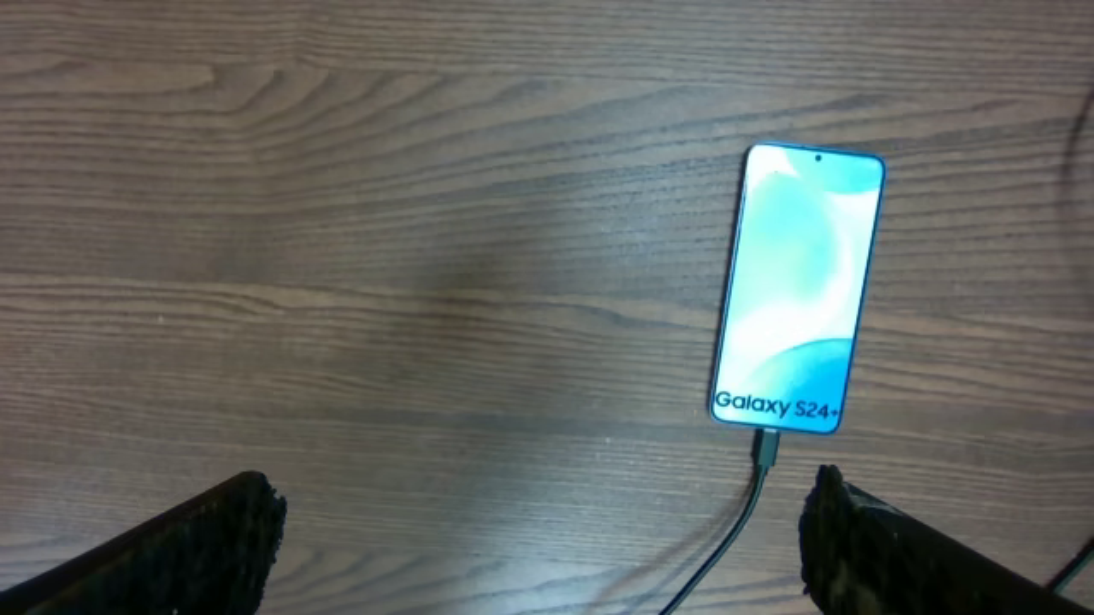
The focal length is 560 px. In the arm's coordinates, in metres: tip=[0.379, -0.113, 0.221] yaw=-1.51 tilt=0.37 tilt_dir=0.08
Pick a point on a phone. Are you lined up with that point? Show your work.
Phone: at (811, 187)
Going straight down, the gripper lands at: (548, 334)
Error right in the picture ≈ 0.142 m
Error up in the picture ≈ 0.085 m
Picture right, in the arm's axes = (cos(yaw), sin(yaw)) = (cos(-1.51), sin(-1.51)) = (0.061, -0.998)
Picture up, in the arm's axes = (-sin(yaw), cos(yaw)) = (0.998, 0.061)
Move = error right × picture right + error up × picture up = 0.142 × (0.061, -0.998) + 0.085 × (0.998, 0.061) = (0.093, -0.137) m
Goal = tip + move = (0.379, -0.113) + (0.093, -0.137) = (0.472, -0.250) m
Length of the move = √(0.093² + (-0.137)²) = 0.166 m
Lined up (within 0.02 m)? 0.166 ≥ 0.02, so no
